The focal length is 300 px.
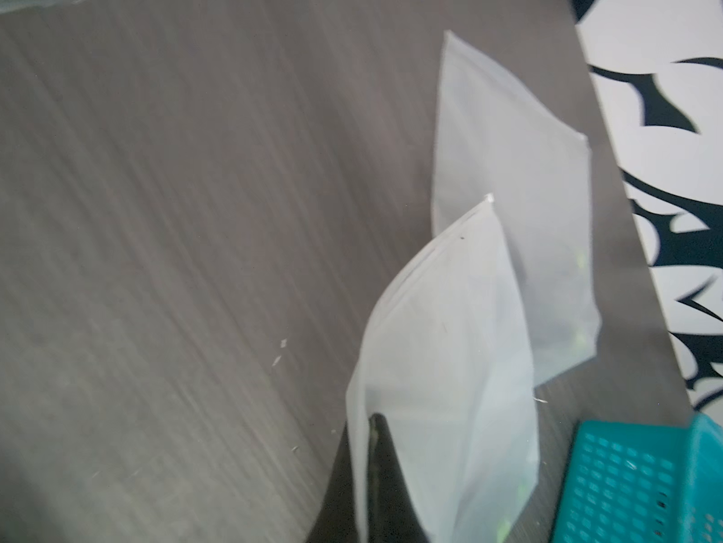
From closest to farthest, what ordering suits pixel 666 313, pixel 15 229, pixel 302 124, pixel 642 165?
pixel 15 229 → pixel 302 124 → pixel 642 165 → pixel 666 313

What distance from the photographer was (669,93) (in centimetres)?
39.5

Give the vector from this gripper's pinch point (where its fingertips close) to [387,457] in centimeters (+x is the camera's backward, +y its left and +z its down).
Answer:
(2.0, -0.7, -0.4)

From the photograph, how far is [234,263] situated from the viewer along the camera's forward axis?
194 mm

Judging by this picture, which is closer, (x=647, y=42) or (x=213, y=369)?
(x=213, y=369)

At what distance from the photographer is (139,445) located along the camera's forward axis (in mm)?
167

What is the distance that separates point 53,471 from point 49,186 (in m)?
0.133

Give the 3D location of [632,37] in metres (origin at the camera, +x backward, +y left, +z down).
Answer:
(-0.390, -0.357, -0.289)

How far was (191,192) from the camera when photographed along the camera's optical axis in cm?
18.5

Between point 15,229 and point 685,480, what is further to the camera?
point 685,480

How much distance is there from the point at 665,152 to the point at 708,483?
1.324 feet

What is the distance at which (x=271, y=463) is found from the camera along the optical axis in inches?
7.81

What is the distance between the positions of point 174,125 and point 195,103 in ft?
0.064

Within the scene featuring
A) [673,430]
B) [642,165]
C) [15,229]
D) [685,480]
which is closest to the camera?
[15,229]

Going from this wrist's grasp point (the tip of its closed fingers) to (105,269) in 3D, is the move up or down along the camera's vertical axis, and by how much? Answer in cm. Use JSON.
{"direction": "up", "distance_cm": 4.9}

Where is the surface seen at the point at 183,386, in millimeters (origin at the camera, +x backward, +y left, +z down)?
(-178, 103, 62)

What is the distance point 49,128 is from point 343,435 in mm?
206

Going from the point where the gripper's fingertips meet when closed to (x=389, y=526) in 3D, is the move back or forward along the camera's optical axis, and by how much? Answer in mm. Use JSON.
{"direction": "back", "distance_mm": 38}

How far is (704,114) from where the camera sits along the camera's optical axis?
38.3 centimetres

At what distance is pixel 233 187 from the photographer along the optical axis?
196 millimetres

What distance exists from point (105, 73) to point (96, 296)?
0.383ft

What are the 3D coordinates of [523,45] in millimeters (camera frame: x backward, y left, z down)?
(-367, -201, -262)

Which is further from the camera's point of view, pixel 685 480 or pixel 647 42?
pixel 647 42

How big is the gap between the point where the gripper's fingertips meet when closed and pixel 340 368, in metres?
0.131

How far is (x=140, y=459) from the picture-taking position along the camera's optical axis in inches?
6.56

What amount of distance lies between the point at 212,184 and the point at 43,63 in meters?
0.095

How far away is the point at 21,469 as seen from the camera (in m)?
0.145
